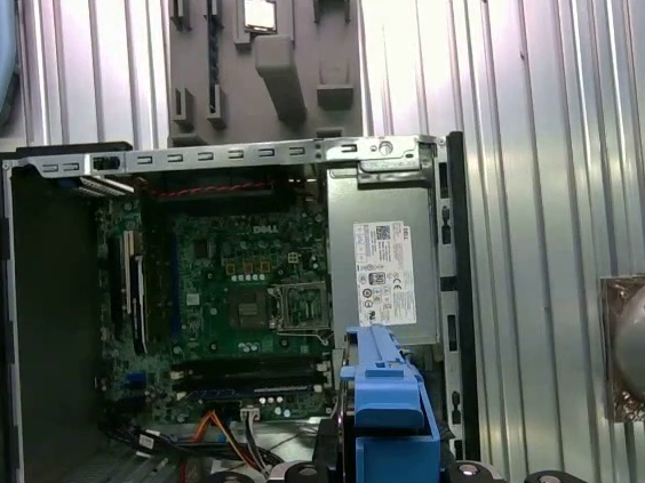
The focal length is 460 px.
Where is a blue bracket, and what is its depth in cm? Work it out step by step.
Pixel: (397, 458)
Edge pixels: (359, 434), (436, 426)
Apparent size = sqrt((436 - 359)^2 + (434 - 426)^2) = 77 px
Real size: about 2.1 cm
Distance = focal length * real size / apparent size = 460 * 2.1 / 77 = 12.5 cm
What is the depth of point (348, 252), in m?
0.340
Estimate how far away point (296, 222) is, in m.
0.481
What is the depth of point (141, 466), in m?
0.417
